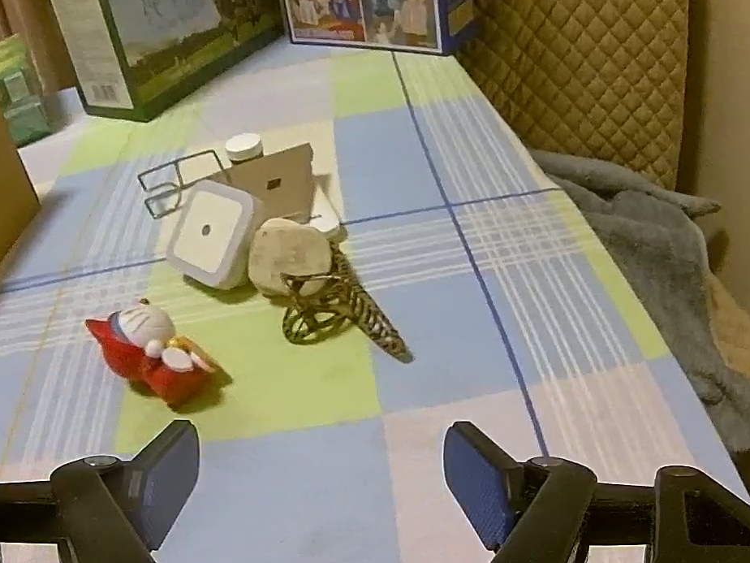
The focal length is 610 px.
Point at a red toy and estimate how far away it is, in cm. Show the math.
Pixel: (140, 343)
Endpoints: (112, 314), (192, 396)
Span in pixels = sqrt((192 - 112)^2 + (396 - 314)^2) = 115 px
Actual span: about 6.4 cm
Depth = focal length * actual span / span in pixels = 610 * 6.4 / 115 = 33.9 cm
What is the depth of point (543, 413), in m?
0.288
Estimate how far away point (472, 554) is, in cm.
23.9
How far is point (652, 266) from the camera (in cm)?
68.6
